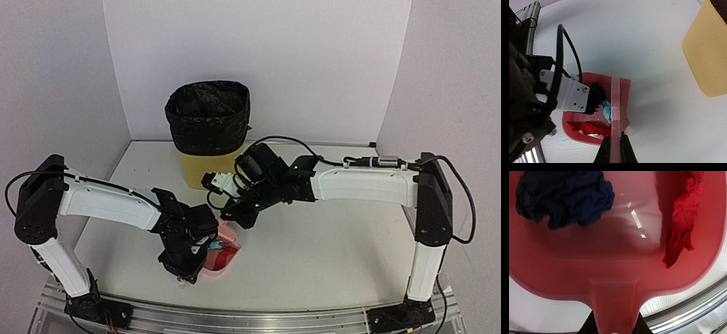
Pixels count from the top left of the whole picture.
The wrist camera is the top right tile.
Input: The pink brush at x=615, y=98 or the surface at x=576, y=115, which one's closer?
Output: The pink brush at x=615, y=98.
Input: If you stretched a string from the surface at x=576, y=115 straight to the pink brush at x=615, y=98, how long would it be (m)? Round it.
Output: 0.15 meters.
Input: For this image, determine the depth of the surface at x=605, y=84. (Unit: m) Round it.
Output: 0.24 meters.
